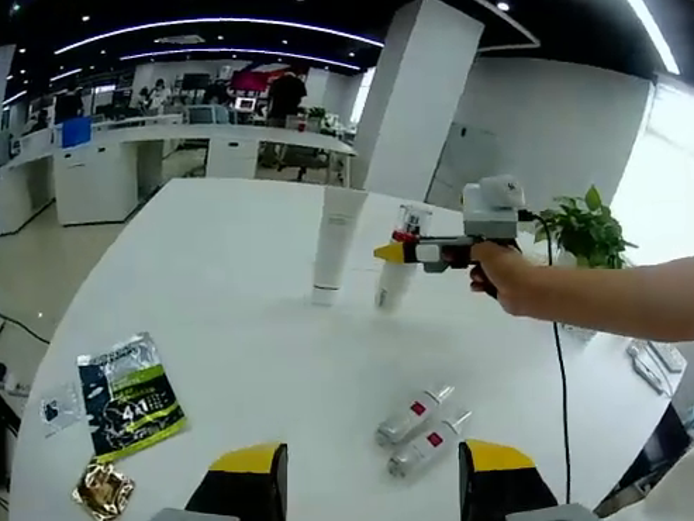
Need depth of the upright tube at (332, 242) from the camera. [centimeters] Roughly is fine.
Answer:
Approx. 41 centimeters.
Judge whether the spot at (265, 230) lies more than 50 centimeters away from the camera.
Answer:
Yes.
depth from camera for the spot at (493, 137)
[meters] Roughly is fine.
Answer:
Approx. 2.79 meters.
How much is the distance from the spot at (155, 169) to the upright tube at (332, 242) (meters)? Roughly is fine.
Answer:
Approx. 3.20 meters.
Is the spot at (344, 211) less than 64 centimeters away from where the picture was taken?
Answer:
Yes.
